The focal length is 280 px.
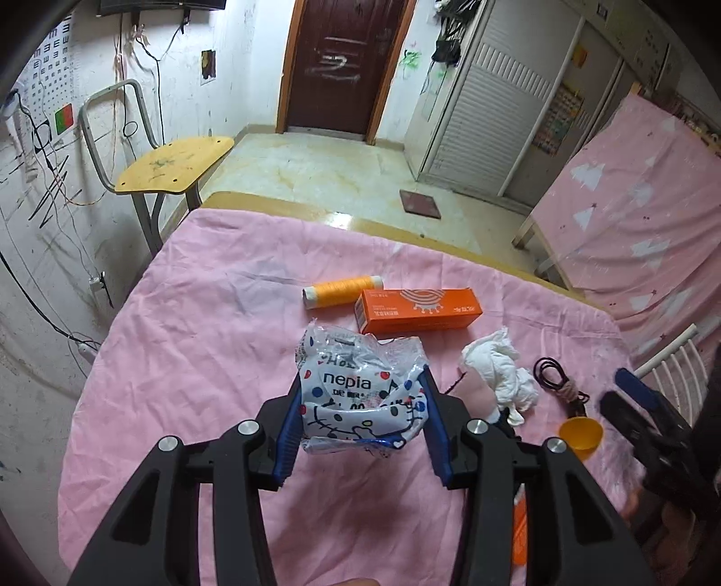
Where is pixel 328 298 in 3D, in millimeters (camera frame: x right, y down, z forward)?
(-23, -6, 189)

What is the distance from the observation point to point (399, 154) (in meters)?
2.220

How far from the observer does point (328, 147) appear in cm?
202.4

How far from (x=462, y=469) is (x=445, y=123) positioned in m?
2.064

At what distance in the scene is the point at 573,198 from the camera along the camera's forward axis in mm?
1205

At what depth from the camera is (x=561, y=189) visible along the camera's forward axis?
1280mm

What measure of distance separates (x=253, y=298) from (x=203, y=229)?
95mm

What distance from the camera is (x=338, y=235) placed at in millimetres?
235

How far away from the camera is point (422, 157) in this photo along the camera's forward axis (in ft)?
6.054

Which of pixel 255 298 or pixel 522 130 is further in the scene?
pixel 522 130

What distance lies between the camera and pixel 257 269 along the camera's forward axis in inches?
7.92

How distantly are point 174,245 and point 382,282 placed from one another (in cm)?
18.0

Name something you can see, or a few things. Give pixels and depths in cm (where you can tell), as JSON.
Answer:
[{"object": "crumpled plastic tissue wrapper", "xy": [361, 388], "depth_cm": 10.1}, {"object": "small yellow cup", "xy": [580, 436], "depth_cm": 16.1}, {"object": "coiled dark cable", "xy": [559, 383]}, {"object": "desk", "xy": [189, 316], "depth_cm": 16.5}, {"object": "orange carton", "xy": [419, 310], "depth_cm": 18.4}]

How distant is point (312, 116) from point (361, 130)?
0.474 meters

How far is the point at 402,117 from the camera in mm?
2026

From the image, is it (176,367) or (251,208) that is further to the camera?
(251,208)

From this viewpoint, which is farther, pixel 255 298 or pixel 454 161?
pixel 454 161

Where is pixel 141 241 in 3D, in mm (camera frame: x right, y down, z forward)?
(-924, -276, 864)
